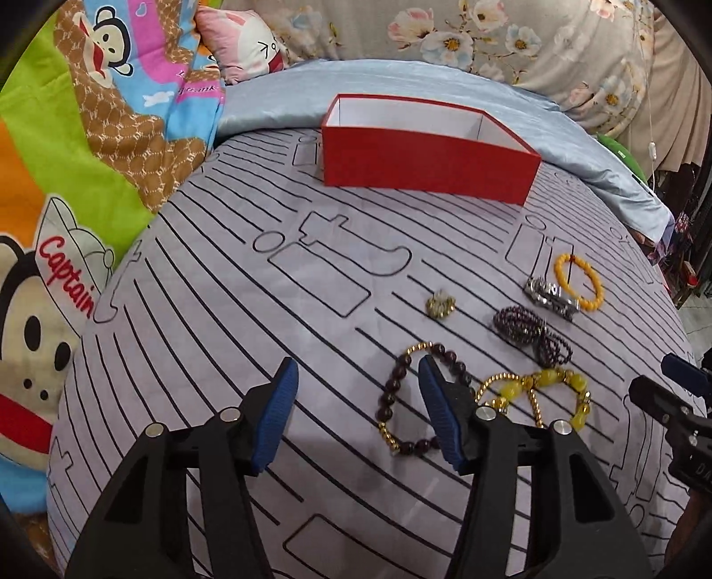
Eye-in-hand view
distance from camera to the surface at (251, 249) (mm)? Return JSON.
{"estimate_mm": 201}
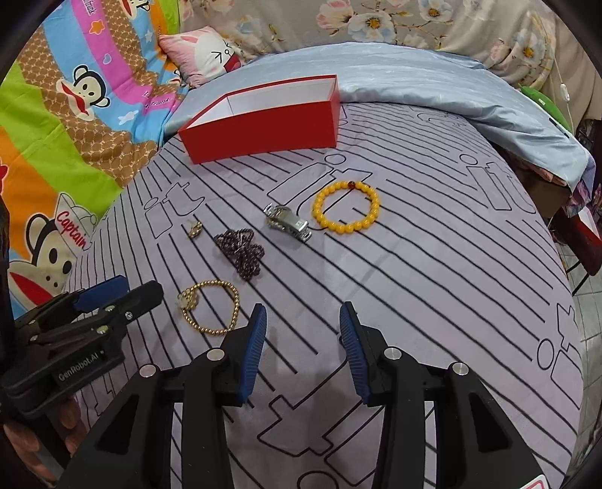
distance from camera to the surface at (146, 290) (mm)? Return JSON.
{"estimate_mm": 131}
